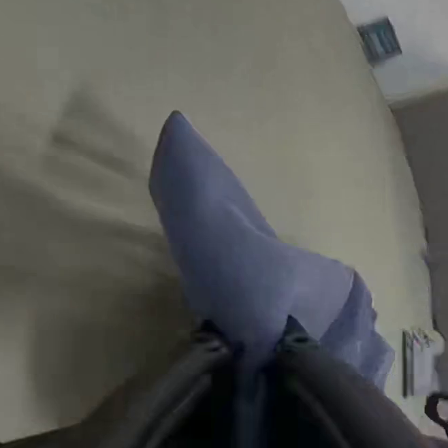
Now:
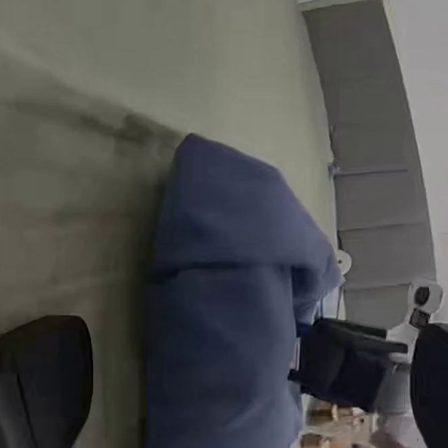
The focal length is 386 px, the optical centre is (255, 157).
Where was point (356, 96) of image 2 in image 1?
[445, 183]
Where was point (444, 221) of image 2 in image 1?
out of view
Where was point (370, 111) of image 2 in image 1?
out of view
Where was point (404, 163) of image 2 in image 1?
out of view
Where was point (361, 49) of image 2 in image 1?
out of view
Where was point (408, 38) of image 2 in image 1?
out of view
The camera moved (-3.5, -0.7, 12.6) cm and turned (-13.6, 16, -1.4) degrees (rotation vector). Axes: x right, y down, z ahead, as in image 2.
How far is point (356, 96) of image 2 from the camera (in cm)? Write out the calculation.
In image 1: (445, 183)
Lens distortion: too large to triangulate
Depth by eye ≈ 115.7 cm
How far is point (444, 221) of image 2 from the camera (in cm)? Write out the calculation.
In image 1: out of view, so can't triangulate
Depth by eye ≈ 448.2 cm
